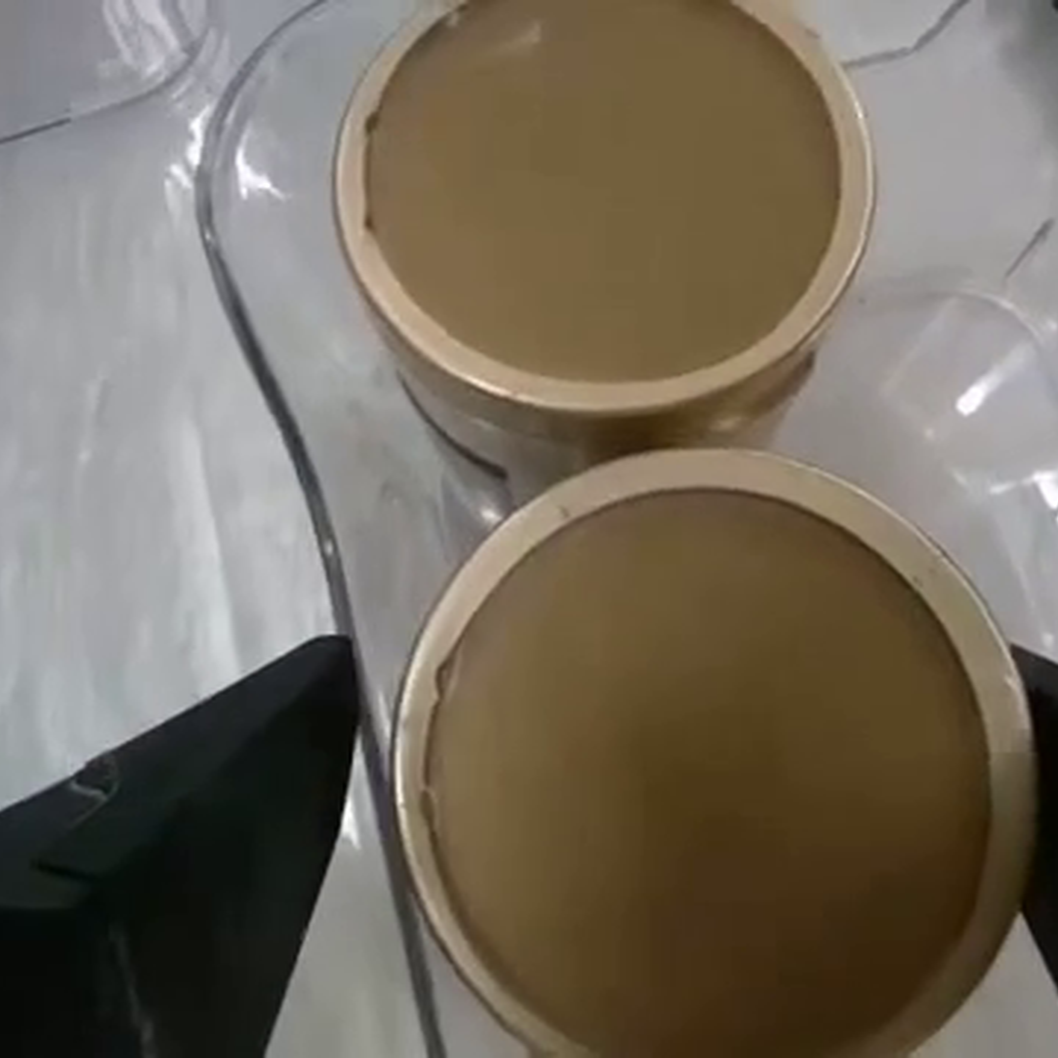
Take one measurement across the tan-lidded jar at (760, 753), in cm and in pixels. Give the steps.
Actual size ~ 5.9 cm
Edge pixels: (395, 753), (1030, 753)
Apparent size = 1030 - 395 = 635 px
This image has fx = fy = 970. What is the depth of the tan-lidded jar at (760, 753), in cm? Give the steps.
Distance from the camera = focal length * actual size / apparent size = 970 * 5.9 / 635 = 9.0 cm
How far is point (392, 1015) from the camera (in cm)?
18.7
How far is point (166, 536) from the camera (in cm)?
21.6
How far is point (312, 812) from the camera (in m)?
0.09
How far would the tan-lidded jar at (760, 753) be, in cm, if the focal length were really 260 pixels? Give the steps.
Distance from the camera = focal length * actual size / apparent size = 260 * 5.9 / 635 = 2.4 cm
